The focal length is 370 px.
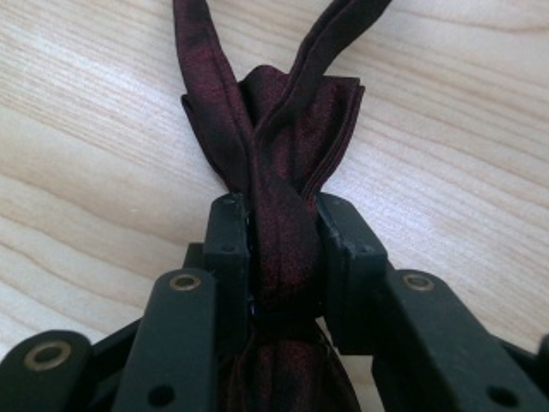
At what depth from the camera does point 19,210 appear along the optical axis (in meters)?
0.11

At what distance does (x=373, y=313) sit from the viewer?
0.257 ft

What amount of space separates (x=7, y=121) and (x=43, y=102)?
1.3cm

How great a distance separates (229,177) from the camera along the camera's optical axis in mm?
93

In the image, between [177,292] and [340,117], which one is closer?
[177,292]

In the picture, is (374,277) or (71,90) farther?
(71,90)

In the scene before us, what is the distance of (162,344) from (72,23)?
0.11 meters

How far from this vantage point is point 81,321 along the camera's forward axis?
10.8 centimetres

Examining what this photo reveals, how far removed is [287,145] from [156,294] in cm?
4.9

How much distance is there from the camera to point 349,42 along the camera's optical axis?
91 millimetres

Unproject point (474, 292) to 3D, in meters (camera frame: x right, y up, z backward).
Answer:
(0.060, -0.026, -0.115)

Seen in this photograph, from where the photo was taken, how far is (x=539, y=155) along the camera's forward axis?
0.12m

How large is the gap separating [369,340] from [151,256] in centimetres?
6.6

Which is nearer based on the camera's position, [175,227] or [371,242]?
[371,242]

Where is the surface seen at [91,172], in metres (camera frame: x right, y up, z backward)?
(-0.056, 0.010, -0.111)

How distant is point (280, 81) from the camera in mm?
93

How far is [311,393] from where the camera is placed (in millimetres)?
82
